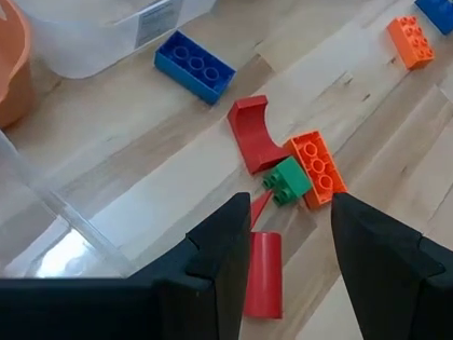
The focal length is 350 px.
If the blue block at (183,59) were slid straight toward the small orange block at (416,53), would it move right or left across the image?

right

If you extend the line from the small orange block at (416,53) through the blue block at (183,59) beyond the blue block at (183,59), does it keep heading left or right horizontally?

left

